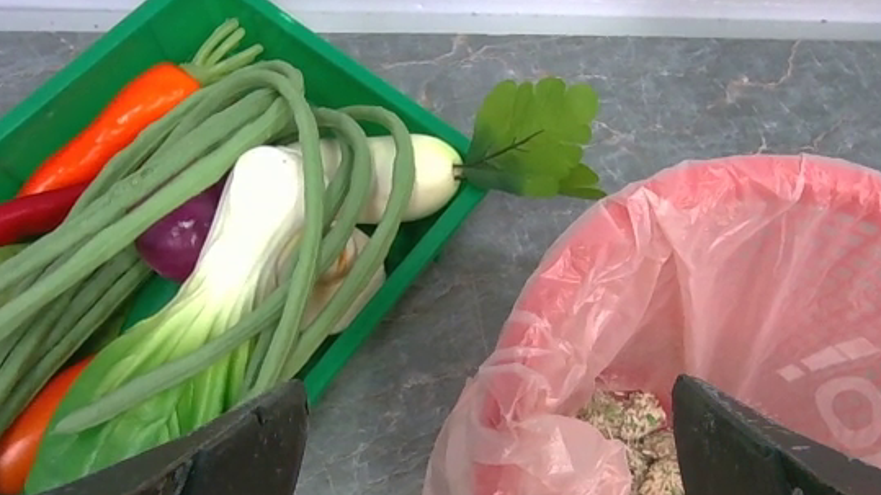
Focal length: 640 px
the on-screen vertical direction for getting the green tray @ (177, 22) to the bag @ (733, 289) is down
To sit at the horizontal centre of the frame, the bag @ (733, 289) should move left.
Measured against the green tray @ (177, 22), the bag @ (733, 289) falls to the right in the image.
